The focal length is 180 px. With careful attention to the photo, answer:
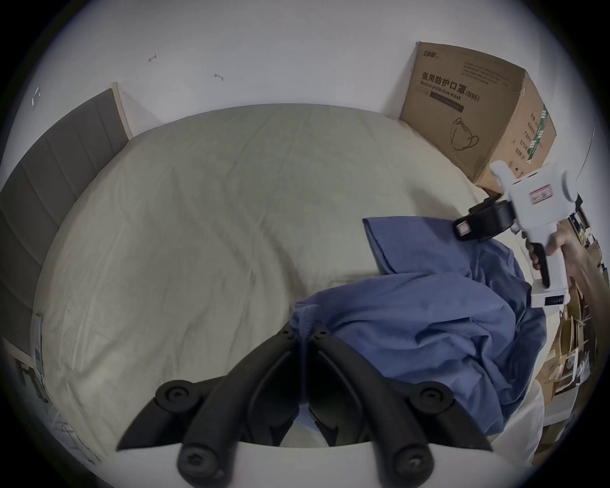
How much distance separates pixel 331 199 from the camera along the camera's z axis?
10.53 inches

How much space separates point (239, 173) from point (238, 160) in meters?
0.054

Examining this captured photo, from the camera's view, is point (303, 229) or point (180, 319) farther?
point (303, 229)

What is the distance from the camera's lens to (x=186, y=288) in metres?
0.172

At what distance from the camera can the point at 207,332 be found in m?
0.150

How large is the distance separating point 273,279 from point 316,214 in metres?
0.110

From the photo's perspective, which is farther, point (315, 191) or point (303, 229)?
point (315, 191)

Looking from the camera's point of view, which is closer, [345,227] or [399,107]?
[345,227]

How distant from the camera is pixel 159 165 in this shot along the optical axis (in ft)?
1.073

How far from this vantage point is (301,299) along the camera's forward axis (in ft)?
0.584

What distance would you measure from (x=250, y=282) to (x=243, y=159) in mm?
262

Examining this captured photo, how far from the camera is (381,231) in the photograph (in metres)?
0.237

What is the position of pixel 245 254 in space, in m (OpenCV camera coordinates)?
(-0.070, 0.011, 0.204)

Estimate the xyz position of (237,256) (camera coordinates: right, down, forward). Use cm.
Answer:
(-7.9, 1.4, 20.1)

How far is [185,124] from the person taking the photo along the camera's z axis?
522 mm

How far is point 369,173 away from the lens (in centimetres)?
32.5

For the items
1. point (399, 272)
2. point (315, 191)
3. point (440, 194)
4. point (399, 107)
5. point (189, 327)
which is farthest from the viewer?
point (399, 107)

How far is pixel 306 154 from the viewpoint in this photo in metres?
0.349

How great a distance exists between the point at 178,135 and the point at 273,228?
1.867 ft

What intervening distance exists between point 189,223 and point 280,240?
0.452 ft

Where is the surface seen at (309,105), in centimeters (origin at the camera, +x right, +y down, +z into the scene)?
(1.9, -62.0, 65.0)

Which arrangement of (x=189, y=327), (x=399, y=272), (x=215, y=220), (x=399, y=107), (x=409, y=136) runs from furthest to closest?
1. (x=399, y=107)
2. (x=409, y=136)
3. (x=215, y=220)
4. (x=399, y=272)
5. (x=189, y=327)

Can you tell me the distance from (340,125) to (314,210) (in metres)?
0.416
